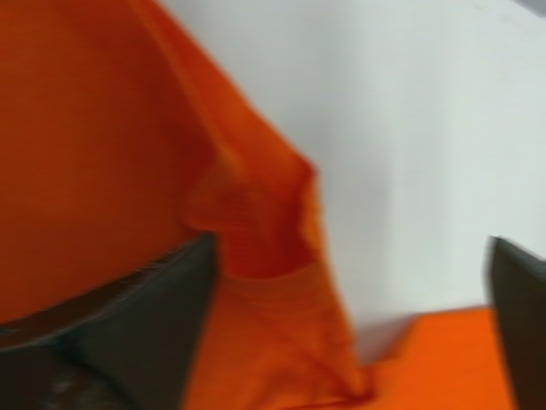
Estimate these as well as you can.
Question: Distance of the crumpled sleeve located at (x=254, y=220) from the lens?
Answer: 16.2 centimeters

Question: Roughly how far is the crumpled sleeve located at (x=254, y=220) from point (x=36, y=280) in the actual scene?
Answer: 6.3 centimeters

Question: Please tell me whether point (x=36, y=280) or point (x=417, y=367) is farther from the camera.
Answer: Point (x=417, y=367)

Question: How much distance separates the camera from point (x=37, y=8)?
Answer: 13.1 centimeters

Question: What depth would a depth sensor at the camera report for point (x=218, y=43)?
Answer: 15.7 centimeters

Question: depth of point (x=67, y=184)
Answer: 13.7 centimeters

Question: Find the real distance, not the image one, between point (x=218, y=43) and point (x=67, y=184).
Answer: 6.3 centimeters

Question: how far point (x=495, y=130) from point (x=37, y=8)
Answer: 21.4 centimeters

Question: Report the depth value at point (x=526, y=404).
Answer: 10.7 centimeters

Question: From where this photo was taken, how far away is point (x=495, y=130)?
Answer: 24.3 centimeters

